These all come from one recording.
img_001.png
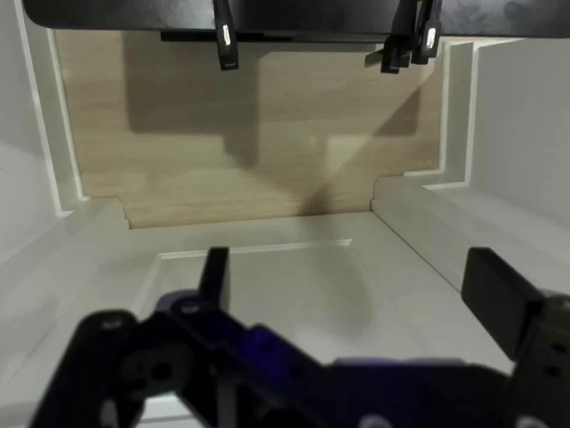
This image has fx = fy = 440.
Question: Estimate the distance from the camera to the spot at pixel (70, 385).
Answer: 3.3 in

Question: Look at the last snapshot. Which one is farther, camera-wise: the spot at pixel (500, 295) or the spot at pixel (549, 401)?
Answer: The spot at pixel (500, 295)

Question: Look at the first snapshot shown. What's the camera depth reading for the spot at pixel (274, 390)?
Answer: 3.2 in

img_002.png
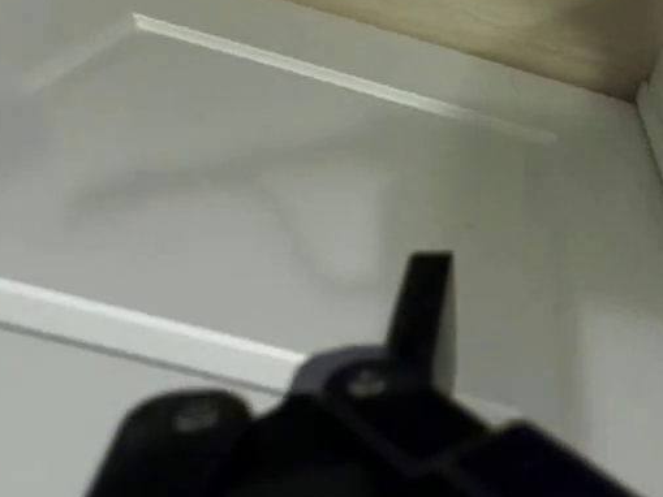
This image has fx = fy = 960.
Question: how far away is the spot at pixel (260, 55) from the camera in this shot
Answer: 41.5 in

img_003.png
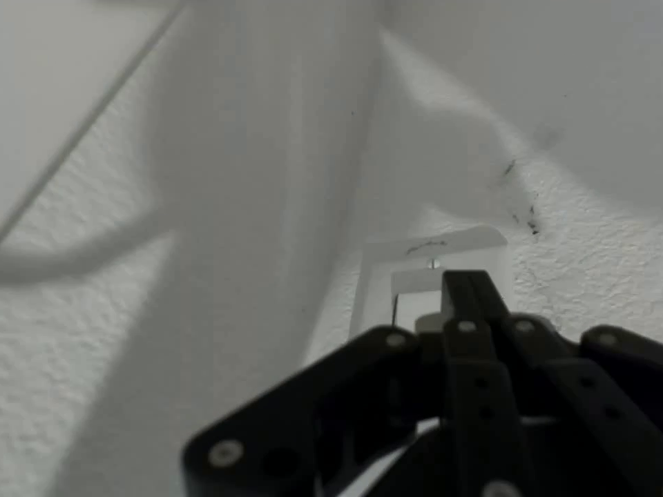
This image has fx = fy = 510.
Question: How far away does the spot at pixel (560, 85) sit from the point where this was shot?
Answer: 11.3 in

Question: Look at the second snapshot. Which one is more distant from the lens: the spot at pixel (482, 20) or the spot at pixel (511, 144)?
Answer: The spot at pixel (482, 20)

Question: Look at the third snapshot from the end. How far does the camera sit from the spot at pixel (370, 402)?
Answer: 3.0 in

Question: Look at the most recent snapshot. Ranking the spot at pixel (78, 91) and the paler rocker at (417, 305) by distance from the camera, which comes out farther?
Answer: The paler rocker at (417, 305)

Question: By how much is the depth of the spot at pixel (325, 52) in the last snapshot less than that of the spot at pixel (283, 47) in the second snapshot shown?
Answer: 30.8 in

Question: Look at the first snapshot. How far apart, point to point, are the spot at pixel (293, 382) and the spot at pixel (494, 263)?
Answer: 3.6 in

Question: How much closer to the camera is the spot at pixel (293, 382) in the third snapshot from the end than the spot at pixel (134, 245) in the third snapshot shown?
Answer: 3.2 in

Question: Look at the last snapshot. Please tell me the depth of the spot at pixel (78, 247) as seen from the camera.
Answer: 5.7 in

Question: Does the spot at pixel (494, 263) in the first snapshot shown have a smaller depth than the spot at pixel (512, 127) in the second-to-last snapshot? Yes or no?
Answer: Yes

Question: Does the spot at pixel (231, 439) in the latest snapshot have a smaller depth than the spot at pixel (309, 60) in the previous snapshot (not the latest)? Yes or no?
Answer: Yes

